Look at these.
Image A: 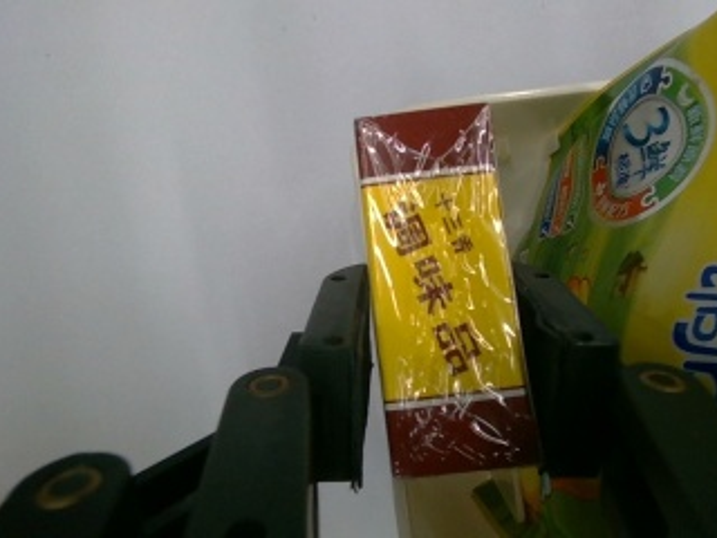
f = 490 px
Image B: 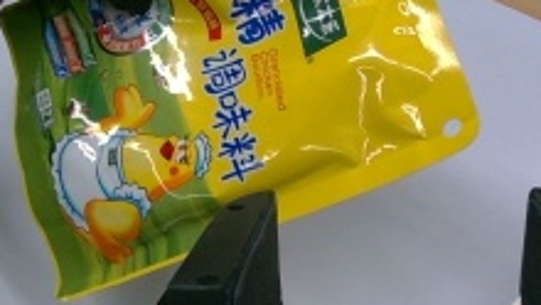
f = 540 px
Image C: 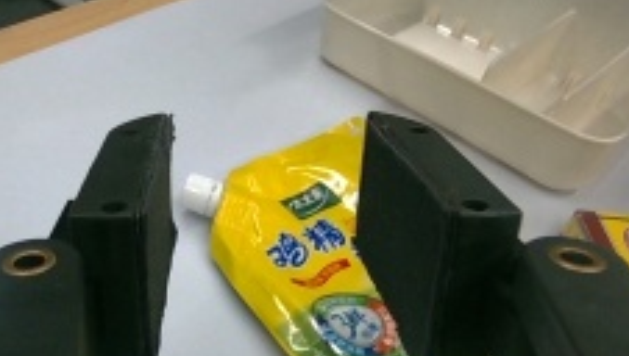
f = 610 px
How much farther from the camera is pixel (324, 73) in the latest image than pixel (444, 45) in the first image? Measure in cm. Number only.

26.6

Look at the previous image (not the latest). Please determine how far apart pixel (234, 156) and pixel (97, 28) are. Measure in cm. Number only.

9.0

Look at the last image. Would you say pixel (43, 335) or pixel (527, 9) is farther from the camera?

pixel (527, 9)

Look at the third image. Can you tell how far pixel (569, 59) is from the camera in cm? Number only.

49.0

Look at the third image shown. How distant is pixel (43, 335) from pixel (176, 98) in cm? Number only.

36.9

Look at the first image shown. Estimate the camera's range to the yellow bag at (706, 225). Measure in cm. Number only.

9.0

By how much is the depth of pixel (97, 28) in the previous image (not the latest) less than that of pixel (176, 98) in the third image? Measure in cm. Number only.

16.2

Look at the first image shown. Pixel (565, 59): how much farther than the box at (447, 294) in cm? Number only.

12.6

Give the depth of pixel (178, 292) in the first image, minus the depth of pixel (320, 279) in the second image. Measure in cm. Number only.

-8.4

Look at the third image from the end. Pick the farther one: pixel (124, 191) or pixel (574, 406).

pixel (124, 191)

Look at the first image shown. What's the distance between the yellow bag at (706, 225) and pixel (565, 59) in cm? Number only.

14.9

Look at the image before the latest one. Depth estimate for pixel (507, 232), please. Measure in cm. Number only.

29.3

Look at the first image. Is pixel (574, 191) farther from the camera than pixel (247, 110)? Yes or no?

No

